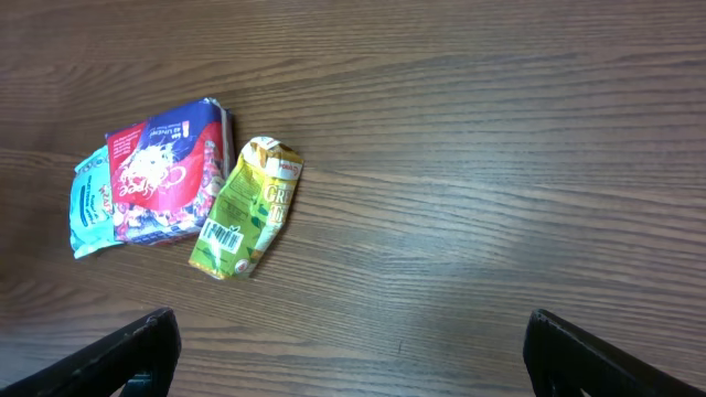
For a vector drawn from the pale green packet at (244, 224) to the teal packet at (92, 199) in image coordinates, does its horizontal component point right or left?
left
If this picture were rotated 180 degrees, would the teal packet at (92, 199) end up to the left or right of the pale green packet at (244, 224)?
right
